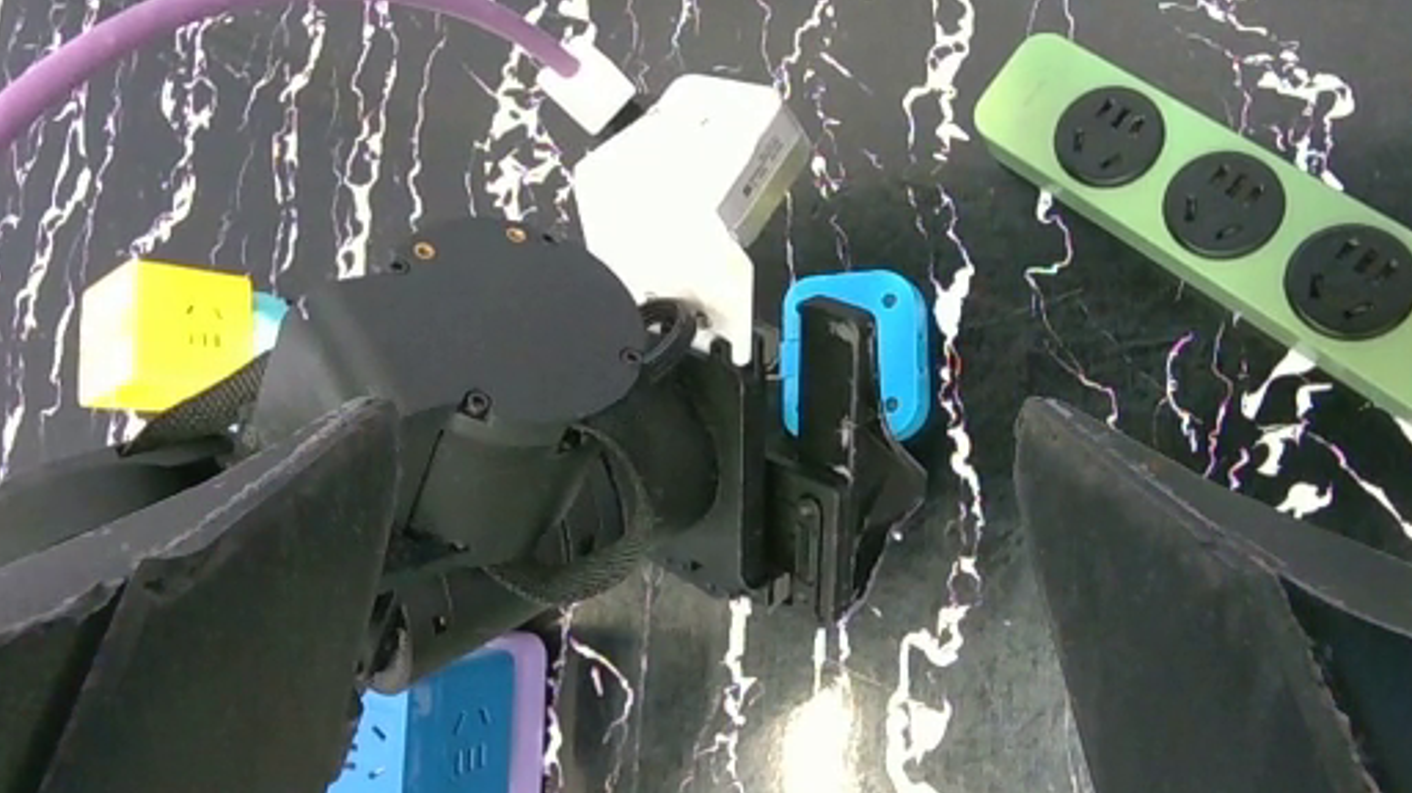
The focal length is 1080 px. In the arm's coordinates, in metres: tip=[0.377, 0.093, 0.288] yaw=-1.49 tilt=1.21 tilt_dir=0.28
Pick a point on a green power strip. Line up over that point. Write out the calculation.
Green power strip: at (1050, 70)
Spot straight below the gripper: (1064, 534)
Gap right in the picture ≈ 0.016 m
Gap up in the picture ≈ 0.161 m
Picture right, in the arm's axes = (cos(yaw), sin(yaw)) = (cos(-1.49), sin(-1.49)) = (0.081, -0.997)
Picture up, in the arm's axes = (-sin(yaw), cos(yaw)) = (0.997, 0.081)
Move = gap right × picture right + gap up × picture up = 0.016 × (0.081, -0.997) + 0.161 × (0.997, 0.081) = (0.162, -0.003) m
Target = tip + move = (0.377, 0.093) + (0.162, -0.003) = (0.539, 0.090) m
Distance to move = √(0.162² + (-0.003)²) = 0.162 m
Lined up already (within 0.02 m)? 0.162 ≥ 0.02, so no
